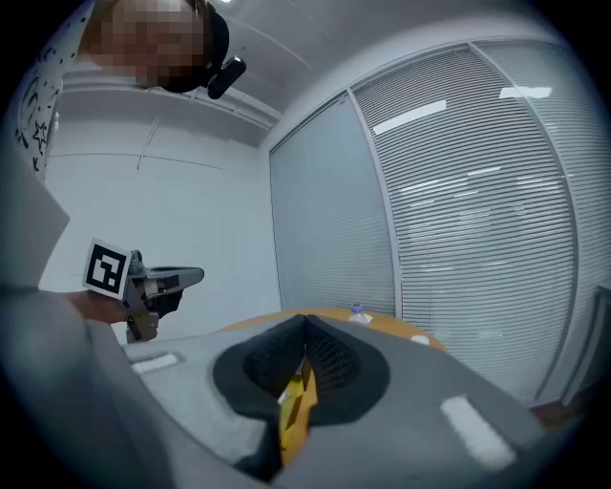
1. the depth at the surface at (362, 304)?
845 mm
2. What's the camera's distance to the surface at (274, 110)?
1319 mm
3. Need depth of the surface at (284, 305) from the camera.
1401 mm
